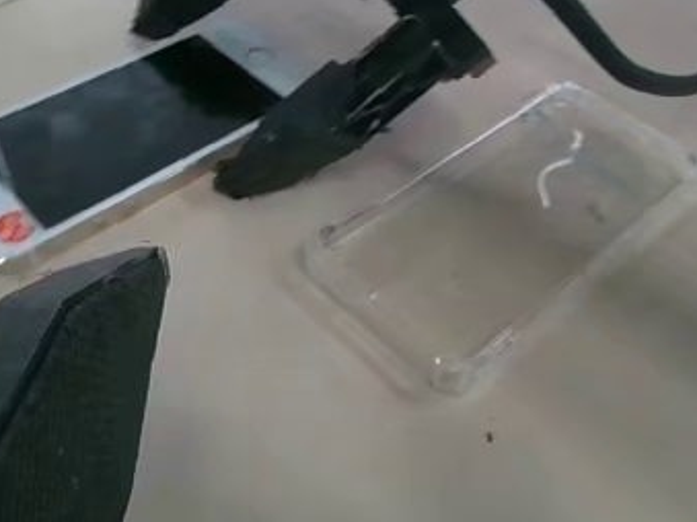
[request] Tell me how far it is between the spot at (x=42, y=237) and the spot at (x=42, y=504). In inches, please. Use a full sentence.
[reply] Taking depth into account, the spot at (x=42, y=237) and the spot at (x=42, y=504) are 7 in apart.
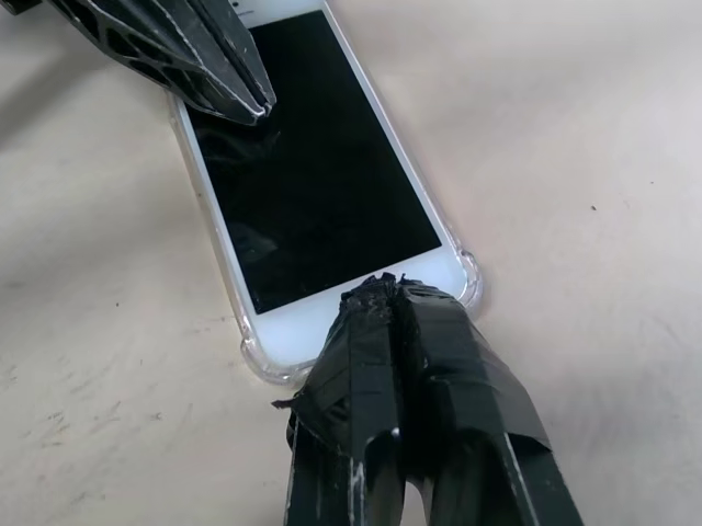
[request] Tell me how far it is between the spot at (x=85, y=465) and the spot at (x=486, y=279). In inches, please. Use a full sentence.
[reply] Taking depth into account, the spot at (x=85, y=465) and the spot at (x=486, y=279) are 4 in apart.
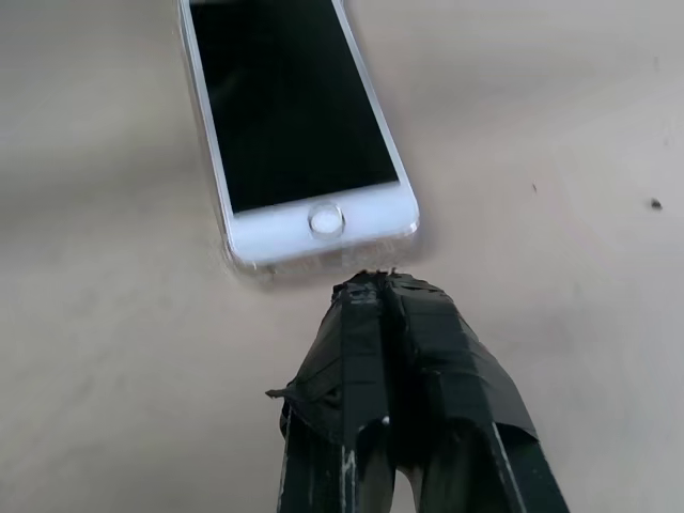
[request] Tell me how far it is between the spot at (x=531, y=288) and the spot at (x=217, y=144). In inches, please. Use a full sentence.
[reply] Taking depth into account, the spot at (x=531, y=288) and the spot at (x=217, y=144) are 4 in apart.
